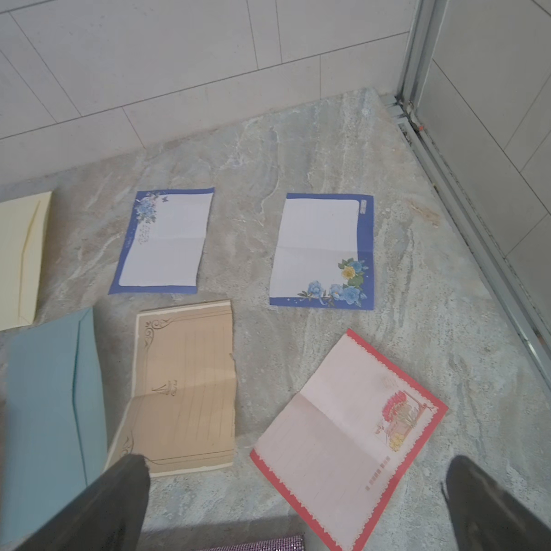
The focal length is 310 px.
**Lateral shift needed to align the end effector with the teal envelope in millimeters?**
left 271

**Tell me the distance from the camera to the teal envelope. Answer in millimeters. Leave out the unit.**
351

